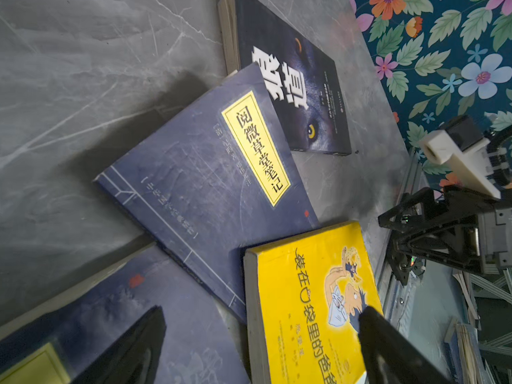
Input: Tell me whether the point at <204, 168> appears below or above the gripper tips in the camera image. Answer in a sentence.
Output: The point at <204, 168> appears above the gripper tips in the camera image.
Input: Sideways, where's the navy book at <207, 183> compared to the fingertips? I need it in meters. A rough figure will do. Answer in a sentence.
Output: Seen from the wrist camera, the navy book at <207, 183> is offset from the fingertips by 0.04 meters left.
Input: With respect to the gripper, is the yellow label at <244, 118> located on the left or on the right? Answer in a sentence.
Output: Aligning the TCP with the yellow label at <244, 118> requires a shift to the left.
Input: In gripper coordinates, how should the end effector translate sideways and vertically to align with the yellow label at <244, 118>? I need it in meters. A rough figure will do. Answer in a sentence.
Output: Aligning the claw with the yellow label at <244, 118> in the gripper's own frame takes 0.02 meters left and 0.05 meters up.
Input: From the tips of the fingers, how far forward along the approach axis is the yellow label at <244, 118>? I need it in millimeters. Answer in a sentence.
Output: The yellow label at <244, 118> lies ahead of the gripper tips, along the gripper axis, by 130 millimeters.
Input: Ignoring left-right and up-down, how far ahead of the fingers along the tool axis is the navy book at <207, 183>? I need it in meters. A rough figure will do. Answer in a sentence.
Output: The gripper's remaining advance to be level with the navy book at <207, 183> is 0.09 meters.
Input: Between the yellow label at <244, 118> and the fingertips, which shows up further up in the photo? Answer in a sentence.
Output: In the photo, the yellow label at <244, 118> appears further up.
